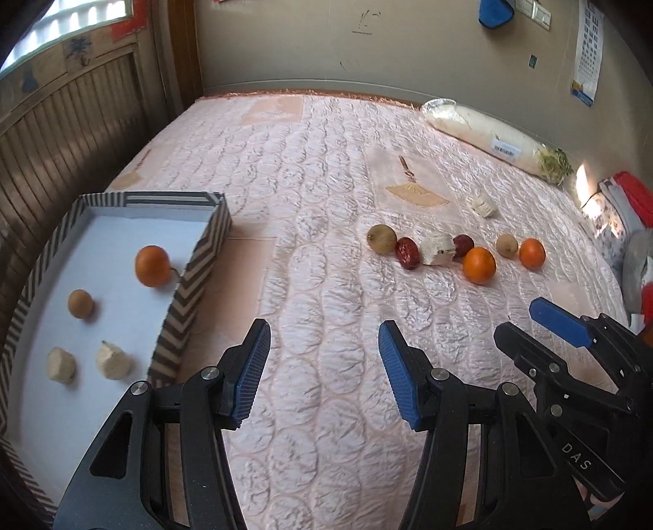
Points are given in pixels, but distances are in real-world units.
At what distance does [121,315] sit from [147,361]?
0.170 feet

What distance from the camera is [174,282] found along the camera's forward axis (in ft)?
0.58

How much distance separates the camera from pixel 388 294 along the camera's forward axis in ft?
0.61

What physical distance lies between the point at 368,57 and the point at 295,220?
62.2 cm

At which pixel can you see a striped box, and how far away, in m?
(192, 281), 0.154 m

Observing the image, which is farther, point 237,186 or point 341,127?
point 341,127

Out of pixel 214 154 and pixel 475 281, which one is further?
pixel 214 154

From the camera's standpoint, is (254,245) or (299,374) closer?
(299,374)

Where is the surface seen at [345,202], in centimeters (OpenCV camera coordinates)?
(2.2, -6.2, 24.0)

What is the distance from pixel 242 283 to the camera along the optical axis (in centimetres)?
18.3

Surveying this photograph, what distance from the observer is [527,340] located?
0.332 feet

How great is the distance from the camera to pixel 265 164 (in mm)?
276

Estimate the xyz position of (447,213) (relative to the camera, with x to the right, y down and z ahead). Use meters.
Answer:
(0.137, -0.058, 0.247)

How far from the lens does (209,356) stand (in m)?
0.15

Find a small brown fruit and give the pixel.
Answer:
[80, 303]

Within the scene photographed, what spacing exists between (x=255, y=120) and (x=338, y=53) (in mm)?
401

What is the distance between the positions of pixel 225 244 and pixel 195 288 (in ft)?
0.18

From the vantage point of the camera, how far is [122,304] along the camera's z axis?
0.16 metres

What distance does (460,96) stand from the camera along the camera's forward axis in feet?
1.82

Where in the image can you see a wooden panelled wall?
(61, 135)
